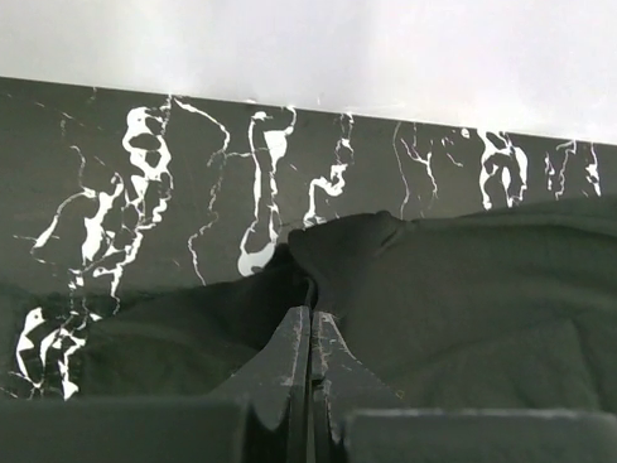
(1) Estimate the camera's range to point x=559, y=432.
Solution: 1.2in
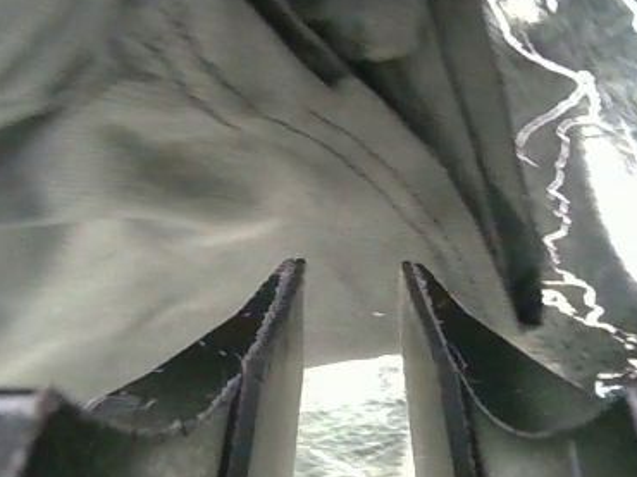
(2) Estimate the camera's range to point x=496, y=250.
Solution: 6.7in
